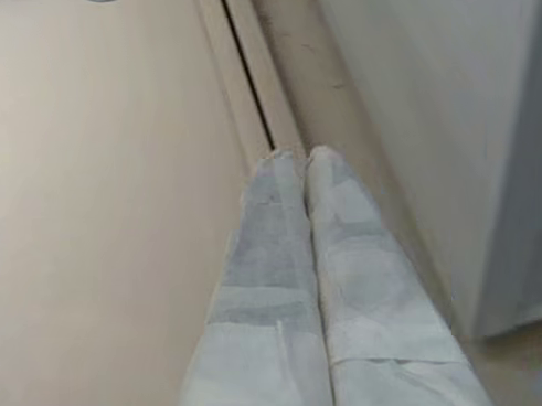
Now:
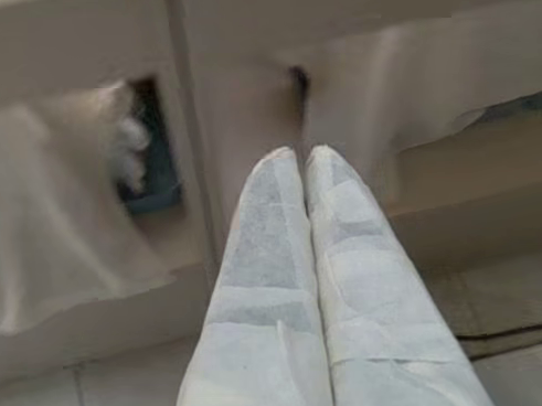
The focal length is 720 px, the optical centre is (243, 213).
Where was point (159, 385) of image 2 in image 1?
out of view
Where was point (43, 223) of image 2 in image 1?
out of view
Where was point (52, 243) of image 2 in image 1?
out of view
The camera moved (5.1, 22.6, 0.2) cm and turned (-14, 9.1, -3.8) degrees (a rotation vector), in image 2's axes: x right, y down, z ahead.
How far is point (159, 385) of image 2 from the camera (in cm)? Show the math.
In image 1: out of view, so can't triangulate
Depth by eye ≈ 114.8 cm
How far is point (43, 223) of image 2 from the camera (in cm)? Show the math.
In image 1: out of view, so can't triangulate
Depth by eye ≈ 72.3 cm
